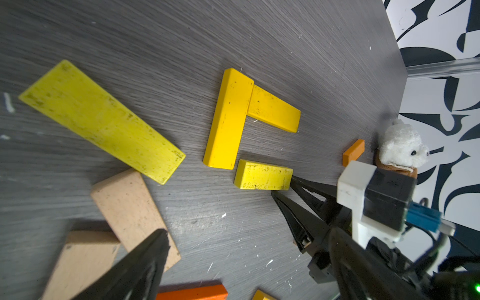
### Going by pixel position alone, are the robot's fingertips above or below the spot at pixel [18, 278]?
Above.

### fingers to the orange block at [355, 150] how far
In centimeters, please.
38.0 centimeters.

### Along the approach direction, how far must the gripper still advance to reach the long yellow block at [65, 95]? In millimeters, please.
35 millimeters.

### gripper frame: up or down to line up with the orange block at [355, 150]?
Down.

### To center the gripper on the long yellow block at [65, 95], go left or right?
Left.

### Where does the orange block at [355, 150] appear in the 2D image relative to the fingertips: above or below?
Above.

